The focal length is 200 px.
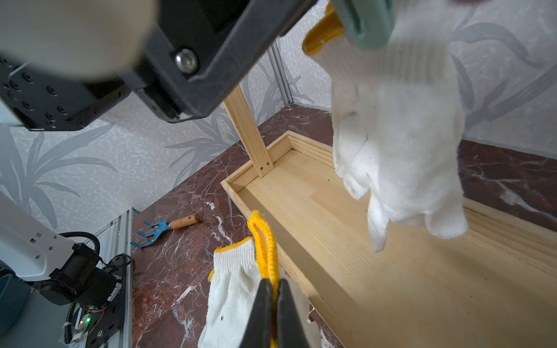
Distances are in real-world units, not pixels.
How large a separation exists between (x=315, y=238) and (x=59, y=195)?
0.759 metres

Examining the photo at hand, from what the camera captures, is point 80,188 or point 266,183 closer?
point 266,183

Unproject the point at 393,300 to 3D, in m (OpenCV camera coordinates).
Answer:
(0.158, 0.153, 0.256)

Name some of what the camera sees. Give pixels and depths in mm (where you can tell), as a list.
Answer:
- small garden fork [168,225]: 554 mm
- white glove [398,145]

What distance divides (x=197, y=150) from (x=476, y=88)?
76.8 centimetres

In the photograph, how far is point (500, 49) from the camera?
1.027 feet

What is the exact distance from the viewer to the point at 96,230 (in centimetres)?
67.2

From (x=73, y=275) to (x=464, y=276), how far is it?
0.632 meters

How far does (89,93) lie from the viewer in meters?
0.142

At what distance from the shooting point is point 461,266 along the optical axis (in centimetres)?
25.4

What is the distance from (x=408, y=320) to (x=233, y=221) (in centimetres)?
35.2

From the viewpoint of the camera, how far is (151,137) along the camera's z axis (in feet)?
2.155

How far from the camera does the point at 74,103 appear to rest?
0.145 meters

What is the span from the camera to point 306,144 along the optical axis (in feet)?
1.649

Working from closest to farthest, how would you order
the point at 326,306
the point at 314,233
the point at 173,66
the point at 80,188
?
the point at 173,66 < the point at 326,306 < the point at 314,233 < the point at 80,188

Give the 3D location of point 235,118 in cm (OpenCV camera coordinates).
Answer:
(-8.1, -11.6, 43.3)

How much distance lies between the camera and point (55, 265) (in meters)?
0.347

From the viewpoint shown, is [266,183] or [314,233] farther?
[266,183]
